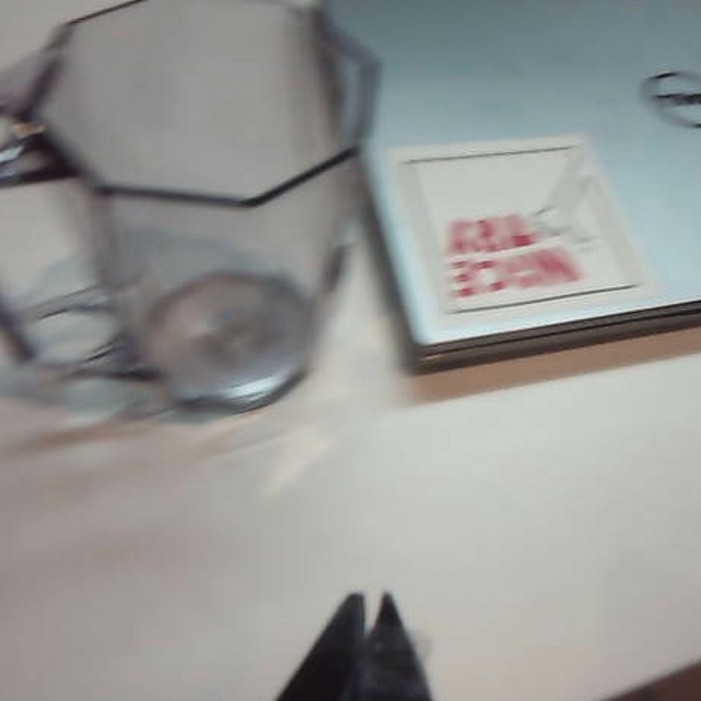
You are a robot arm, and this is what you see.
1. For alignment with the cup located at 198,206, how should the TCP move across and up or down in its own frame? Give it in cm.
4.2 to the left and 3.4 up
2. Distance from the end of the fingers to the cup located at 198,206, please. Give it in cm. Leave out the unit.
9.5
